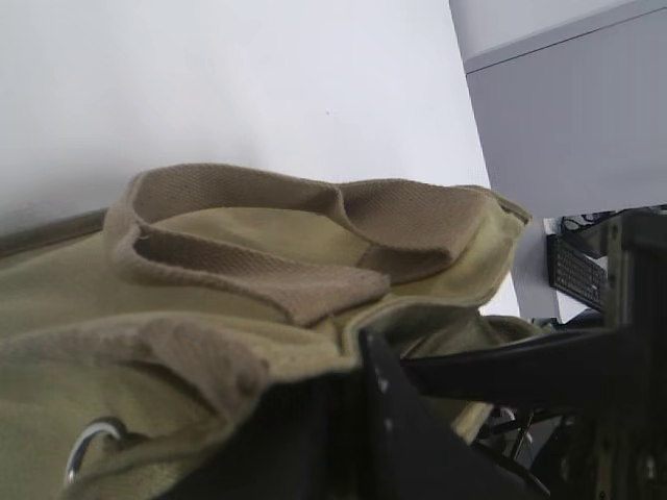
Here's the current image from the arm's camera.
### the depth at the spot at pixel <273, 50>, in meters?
0.414 meters.

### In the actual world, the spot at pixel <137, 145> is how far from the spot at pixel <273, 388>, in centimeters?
25.9 centimeters.

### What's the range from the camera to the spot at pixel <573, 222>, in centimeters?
154.6 centimeters.

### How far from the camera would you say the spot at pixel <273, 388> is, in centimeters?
8.9 centimeters.

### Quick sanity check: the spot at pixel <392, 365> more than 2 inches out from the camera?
Yes.

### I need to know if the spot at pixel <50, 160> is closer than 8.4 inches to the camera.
No.

